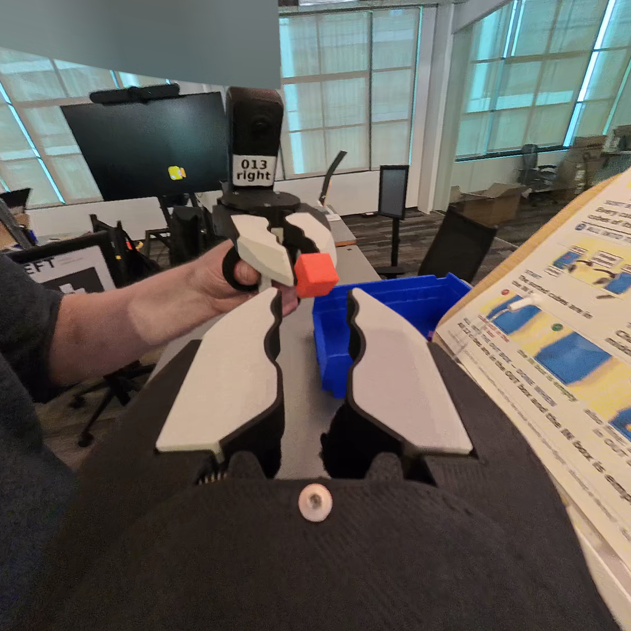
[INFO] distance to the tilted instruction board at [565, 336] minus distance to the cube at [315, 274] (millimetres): 42
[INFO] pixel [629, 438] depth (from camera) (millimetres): 155
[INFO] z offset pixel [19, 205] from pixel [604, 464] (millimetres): 1908
